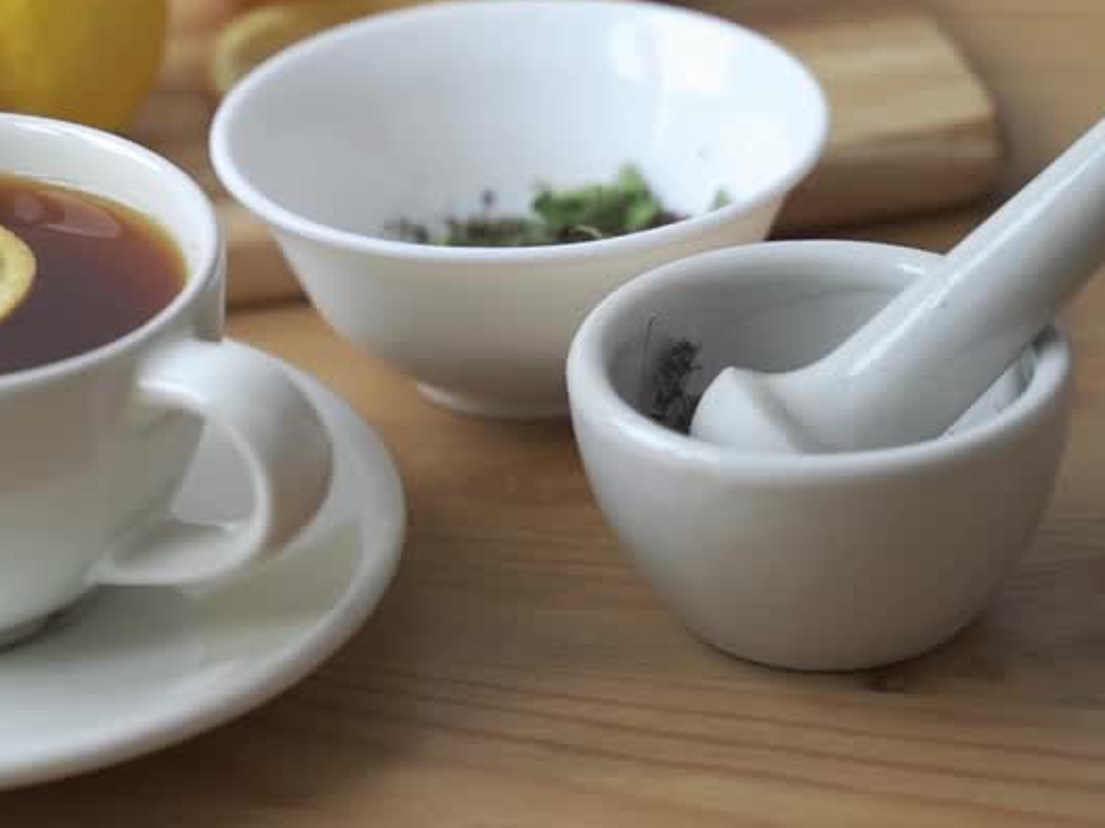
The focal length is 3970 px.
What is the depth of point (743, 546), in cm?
61.1
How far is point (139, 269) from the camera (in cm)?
63.8
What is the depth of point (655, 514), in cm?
61.8
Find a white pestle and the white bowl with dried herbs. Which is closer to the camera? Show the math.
White pestle: at (999, 271), depth ≈ 61.9 cm
White bowl with dried herbs: at (510, 175), depth ≈ 76.1 cm
Depths: 61.9 < 76.1
Answer: white pestle
